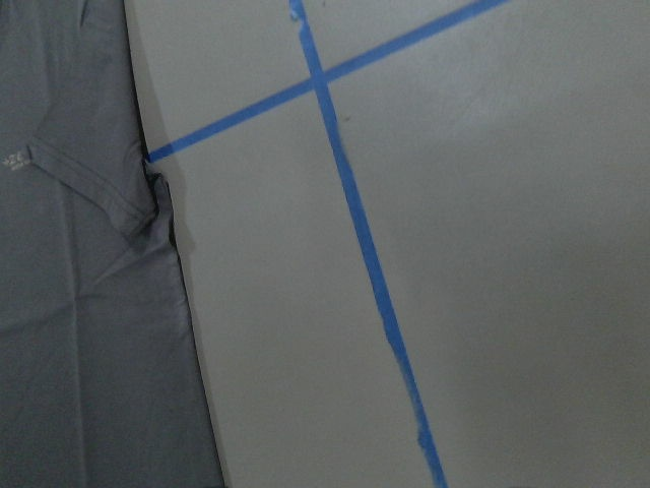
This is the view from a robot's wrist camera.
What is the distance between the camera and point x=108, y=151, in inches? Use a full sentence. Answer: In this image, the depth of point x=108, y=151 is roughly 15.8 in.
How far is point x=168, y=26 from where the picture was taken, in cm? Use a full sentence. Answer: Looking through the camera, point x=168, y=26 is about 40.1 cm away.
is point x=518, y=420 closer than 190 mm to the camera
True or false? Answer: False.
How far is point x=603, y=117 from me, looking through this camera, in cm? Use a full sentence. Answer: The camera is separated from point x=603, y=117 by 27.9 cm.
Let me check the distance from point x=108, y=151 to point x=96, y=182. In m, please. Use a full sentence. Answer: distance from point x=108, y=151 to point x=96, y=182 is roughly 0.028 m
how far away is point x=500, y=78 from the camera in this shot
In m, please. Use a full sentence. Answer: The depth of point x=500, y=78 is 0.302 m.
